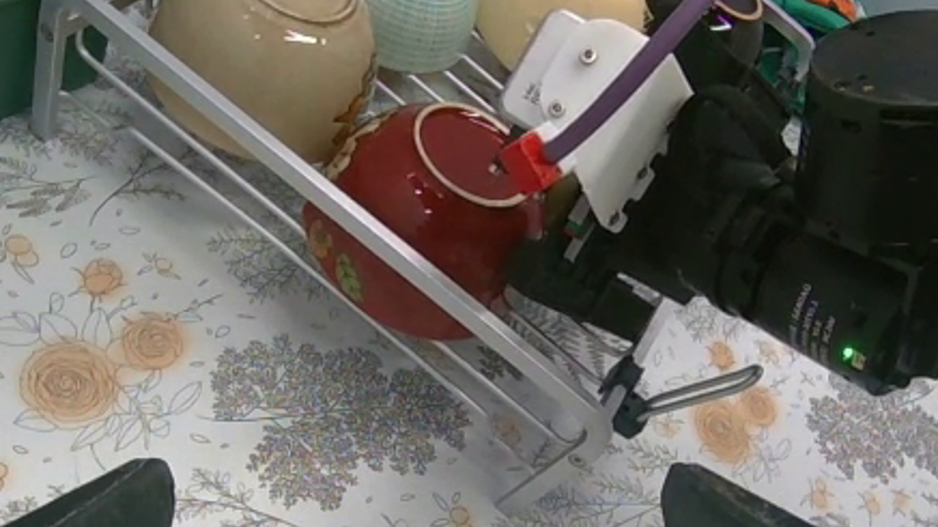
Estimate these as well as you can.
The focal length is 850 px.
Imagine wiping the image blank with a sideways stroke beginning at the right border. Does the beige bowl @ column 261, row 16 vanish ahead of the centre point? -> no
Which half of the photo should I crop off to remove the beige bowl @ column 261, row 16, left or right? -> left
